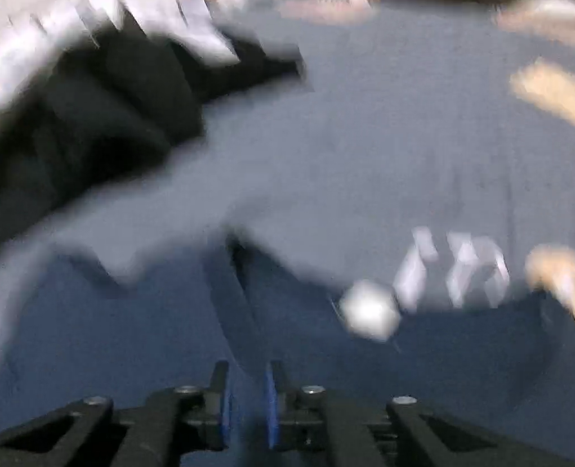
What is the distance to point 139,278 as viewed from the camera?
0.814 ft

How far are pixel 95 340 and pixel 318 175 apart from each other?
0.692ft

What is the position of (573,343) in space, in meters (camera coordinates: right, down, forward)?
(0.148, 0.052, 0.173)

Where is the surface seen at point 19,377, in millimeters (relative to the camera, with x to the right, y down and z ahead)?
(-146, 77, 184)

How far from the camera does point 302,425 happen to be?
8.7cm

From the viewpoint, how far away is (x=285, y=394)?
0.10 metres

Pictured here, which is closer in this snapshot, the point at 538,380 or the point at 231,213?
the point at 538,380

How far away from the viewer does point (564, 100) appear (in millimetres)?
433

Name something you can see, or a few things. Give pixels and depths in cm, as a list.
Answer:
- black clothing (30, 165): 33.5 cm

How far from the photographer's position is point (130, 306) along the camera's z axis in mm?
225

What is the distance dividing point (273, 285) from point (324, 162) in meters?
0.15

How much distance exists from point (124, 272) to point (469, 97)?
412 mm

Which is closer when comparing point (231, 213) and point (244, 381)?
point (244, 381)

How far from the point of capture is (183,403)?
0.09 m

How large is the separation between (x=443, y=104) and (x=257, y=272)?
312mm

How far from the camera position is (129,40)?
36.6 centimetres

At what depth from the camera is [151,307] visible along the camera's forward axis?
0.739ft

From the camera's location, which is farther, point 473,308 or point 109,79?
point 109,79
